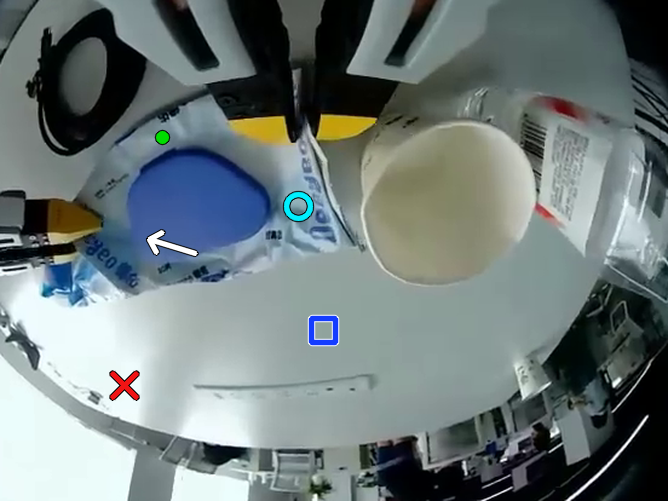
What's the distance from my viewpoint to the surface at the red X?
approx. 15.2 inches

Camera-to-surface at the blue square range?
approx. 9.8 inches

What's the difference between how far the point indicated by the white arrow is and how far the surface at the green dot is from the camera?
approx. 1.4 inches

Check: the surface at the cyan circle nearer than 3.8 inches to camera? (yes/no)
no

